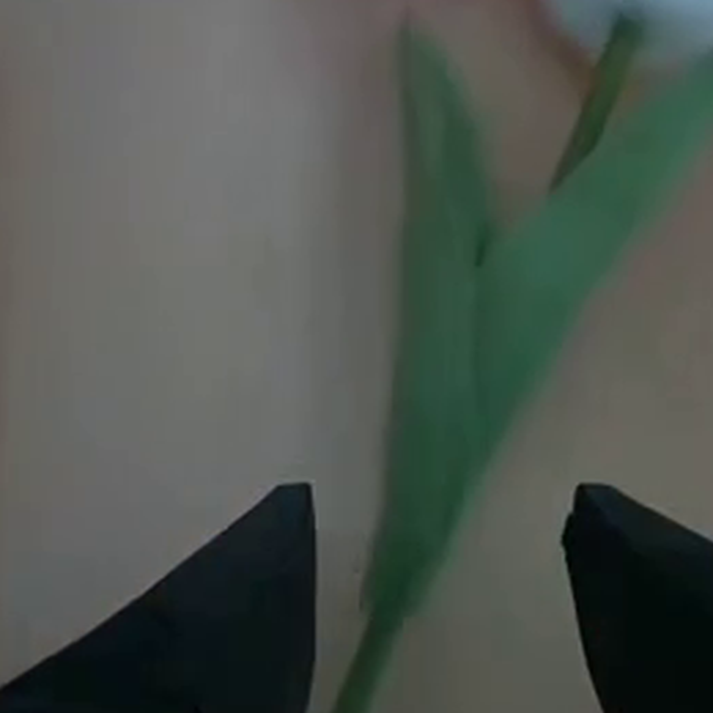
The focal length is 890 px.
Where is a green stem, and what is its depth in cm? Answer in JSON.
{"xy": [623, 45], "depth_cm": 14.6}
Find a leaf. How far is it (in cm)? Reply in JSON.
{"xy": [552, 259], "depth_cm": 14.0}
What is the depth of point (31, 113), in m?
0.148
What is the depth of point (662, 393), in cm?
14.0
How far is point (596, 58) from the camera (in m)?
0.151
